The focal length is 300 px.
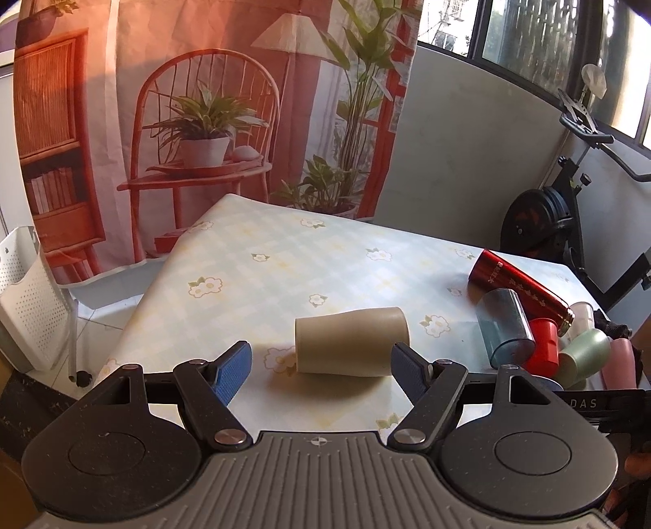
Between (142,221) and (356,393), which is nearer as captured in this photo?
(356,393)

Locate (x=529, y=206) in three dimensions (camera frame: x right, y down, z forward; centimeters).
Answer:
(102.6, -33.4, 121.6)

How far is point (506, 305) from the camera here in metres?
0.342

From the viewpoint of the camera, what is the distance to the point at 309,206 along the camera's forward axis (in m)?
1.069

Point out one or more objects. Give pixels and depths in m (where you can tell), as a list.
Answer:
- exercise bike (570, 211): 0.957 m
- white basket (29, 301)

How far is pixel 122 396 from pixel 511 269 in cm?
51.6

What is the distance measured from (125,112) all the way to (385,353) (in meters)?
0.760

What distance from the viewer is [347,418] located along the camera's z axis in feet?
0.869

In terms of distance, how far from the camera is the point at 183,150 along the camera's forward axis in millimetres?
705

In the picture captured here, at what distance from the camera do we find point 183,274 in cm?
38.3

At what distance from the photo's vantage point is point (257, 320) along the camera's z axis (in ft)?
1.126

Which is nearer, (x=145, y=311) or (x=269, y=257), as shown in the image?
(x=145, y=311)

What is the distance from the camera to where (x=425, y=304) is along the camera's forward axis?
415mm

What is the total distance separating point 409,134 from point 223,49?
97.8cm

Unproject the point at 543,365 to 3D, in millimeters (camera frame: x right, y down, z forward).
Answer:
(283, 115, 298)

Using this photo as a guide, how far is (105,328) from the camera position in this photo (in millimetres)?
830

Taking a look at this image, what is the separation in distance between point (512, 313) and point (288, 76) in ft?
2.621

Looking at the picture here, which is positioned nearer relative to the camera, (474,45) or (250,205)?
(250,205)
